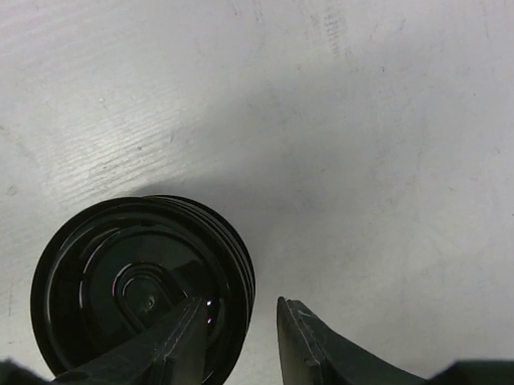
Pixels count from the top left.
my fingertips and the black round plastic lid at pixel (126, 260): how far apart? Reply in plain English.

The gap from the gripper tips to the black round plastic lid at pixel (126, 260) is around 2.1in.

